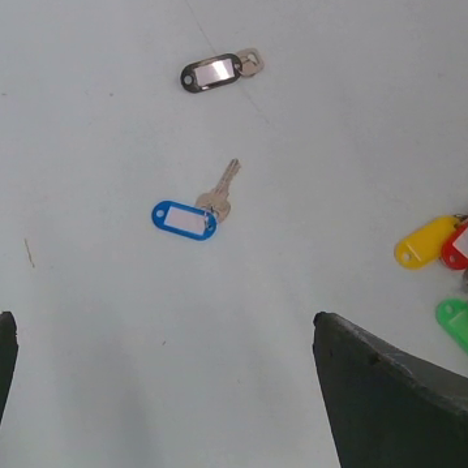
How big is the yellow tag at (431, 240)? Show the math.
True size: about 4.8 cm
Opposite edges: (397, 261), (458, 225)
Apparent size = sqrt((458 - 397)^2 + (261 - 225)^2) = 71 px
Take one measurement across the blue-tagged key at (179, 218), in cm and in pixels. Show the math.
True size: about 4.8 cm
Opposite edges: (152, 211), (215, 229)
Apparent size = sqrt((215 - 152)^2 + (229 - 211)^2) = 66 px
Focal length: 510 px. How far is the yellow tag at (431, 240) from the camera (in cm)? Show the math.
Distance from the camera = focal length * true size / apparent size = 510 * 4.8 / 71 = 34.5 cm
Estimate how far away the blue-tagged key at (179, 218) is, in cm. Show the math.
Distance from the camera = focal length * true size / apparent size = 510 * 4.8 / 66 = 37.1 cm
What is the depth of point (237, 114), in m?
0.390
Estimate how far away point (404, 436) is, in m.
0.093
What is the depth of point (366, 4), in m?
0.400
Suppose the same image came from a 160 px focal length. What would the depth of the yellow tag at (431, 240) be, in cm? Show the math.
Distance from the camera = focal length * true size / apparent size = 160 * 4.8 / 71 = 10.8 cm
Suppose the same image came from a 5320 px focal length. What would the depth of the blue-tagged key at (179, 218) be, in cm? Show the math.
Distance from the camera = focal length * true size / apparent size = 5320 * 4.8 / 66 = 386.9 cm
